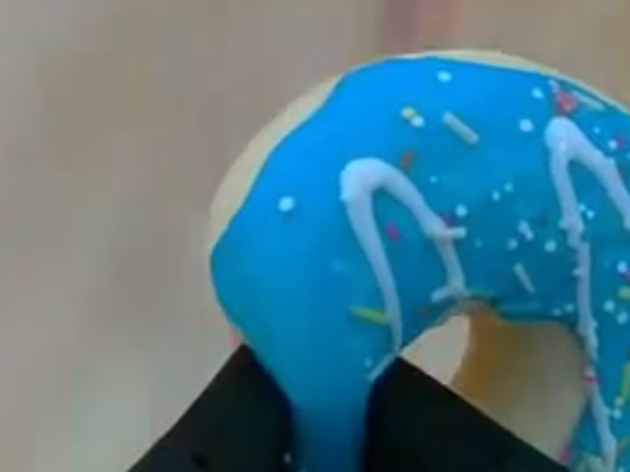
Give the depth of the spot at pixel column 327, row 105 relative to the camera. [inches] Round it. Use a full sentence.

The distance between the lens and the spot at pixel column 327, row 105 is 3 inches.

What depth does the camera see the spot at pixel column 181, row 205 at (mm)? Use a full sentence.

From where the picture was taken, the spot at pixel column 181, row 205 is about 255 millimetres away.

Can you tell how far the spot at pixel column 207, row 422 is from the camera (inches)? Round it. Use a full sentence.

The camera is separated from the spot at pixel column 207, row 422 by 3 inches.

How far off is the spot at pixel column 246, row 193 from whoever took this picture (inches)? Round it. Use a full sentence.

The spot at pixel column 246, row 193 lies at roughly 3 inches from the camera.

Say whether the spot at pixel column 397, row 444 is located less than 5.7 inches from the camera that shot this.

Yes

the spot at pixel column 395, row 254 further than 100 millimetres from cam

No

